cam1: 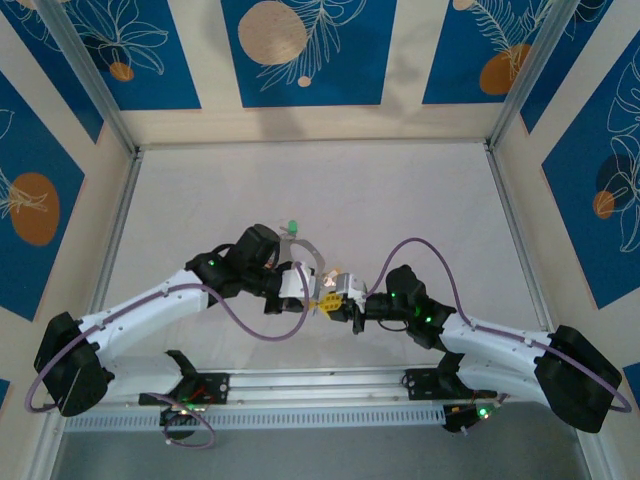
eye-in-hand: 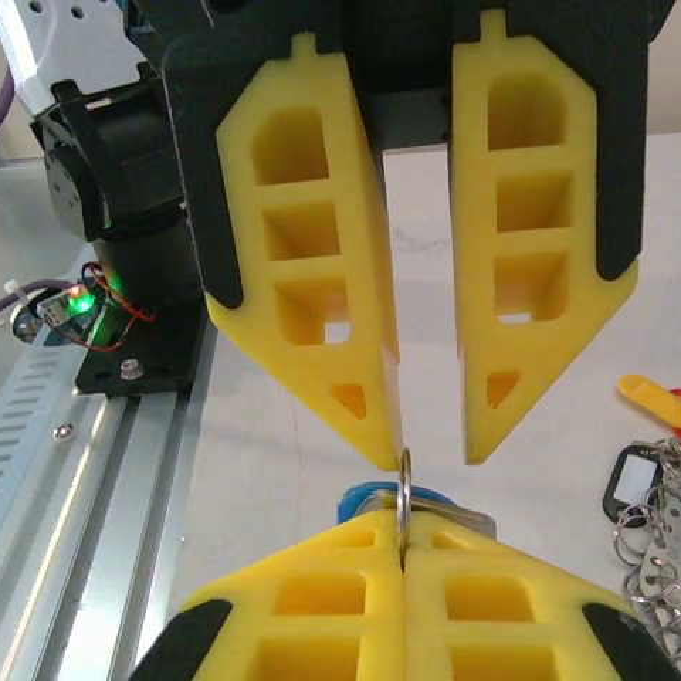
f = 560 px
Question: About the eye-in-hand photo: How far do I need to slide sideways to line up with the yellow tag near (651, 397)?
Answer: Right 139 millimeters.

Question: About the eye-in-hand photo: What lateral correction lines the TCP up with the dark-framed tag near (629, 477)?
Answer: Right 112 millimeters.

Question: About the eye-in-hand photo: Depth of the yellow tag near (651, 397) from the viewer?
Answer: ~311 millimeters.

